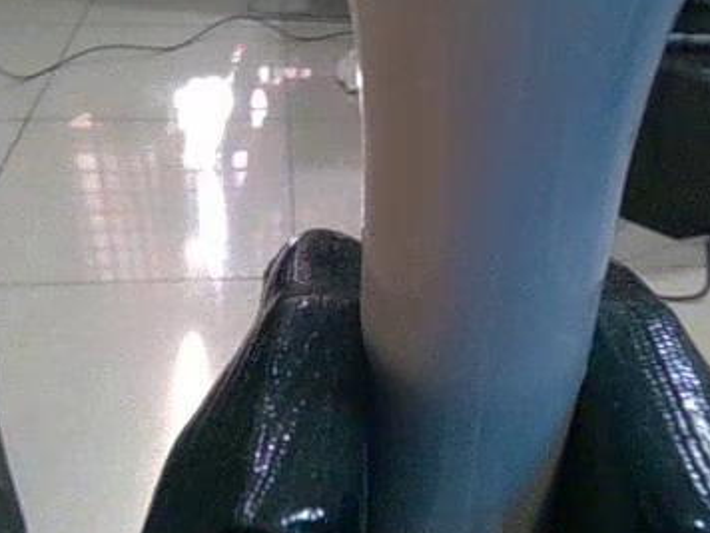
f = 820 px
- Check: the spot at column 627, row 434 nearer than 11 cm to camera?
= Yes
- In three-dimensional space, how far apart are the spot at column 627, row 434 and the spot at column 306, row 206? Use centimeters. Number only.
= 127.4
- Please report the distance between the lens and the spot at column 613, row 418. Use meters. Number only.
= 0.065
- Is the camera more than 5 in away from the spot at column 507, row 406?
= No
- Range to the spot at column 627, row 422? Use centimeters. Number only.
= 6.3
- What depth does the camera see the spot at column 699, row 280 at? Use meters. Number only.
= 1.208
